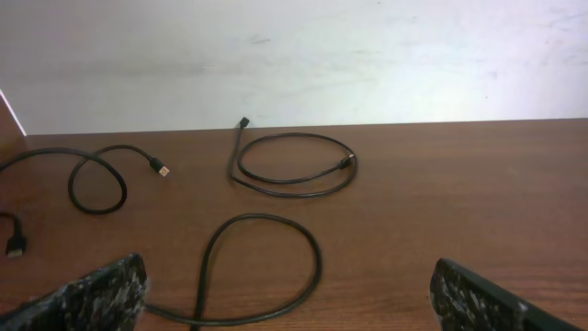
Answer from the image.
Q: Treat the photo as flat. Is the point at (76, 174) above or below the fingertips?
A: above
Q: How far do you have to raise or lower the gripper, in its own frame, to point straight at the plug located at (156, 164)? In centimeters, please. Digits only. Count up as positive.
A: -13.0
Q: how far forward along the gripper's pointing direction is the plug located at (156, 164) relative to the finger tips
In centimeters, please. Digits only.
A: 34.8
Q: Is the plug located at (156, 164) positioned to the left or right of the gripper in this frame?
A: left
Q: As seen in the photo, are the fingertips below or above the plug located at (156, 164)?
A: below
